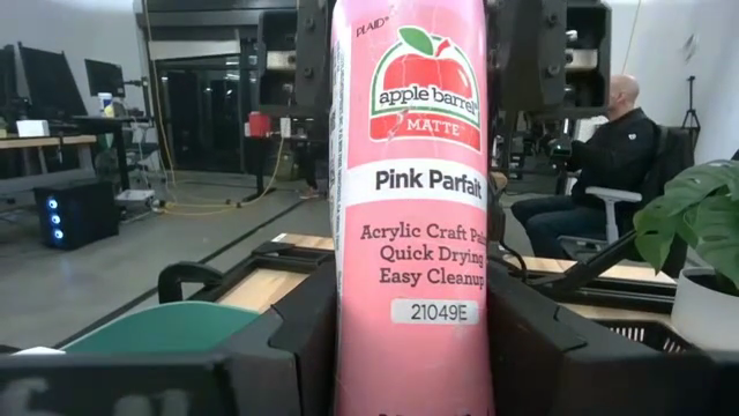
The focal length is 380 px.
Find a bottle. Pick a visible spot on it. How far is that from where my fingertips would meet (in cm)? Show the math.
Where the fingertips would meet: pixel (406, 276), depth ≈ 11.0 cm
Bottle: pixel (409, 59), depth ≈ 8.9 cm
Ahead = object depth - fingertip depth = 8.9 - 11.0 = -2.1 cm
Right of the fingertips ≈ -0.1 cm
Down from the fingertips ≈ -5.5 cm
Total distance = sqrt(ahead^2 + right^2 + down^2) = sqrt((-2.1)^2 + (-0.1)^2 + (-5.5)^2) = 5.9 cm
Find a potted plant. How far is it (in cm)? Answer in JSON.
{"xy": [694, 213], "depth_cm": 39.3}
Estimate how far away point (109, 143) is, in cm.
374.4
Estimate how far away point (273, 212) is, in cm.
401.8
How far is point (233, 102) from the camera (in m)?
4.62
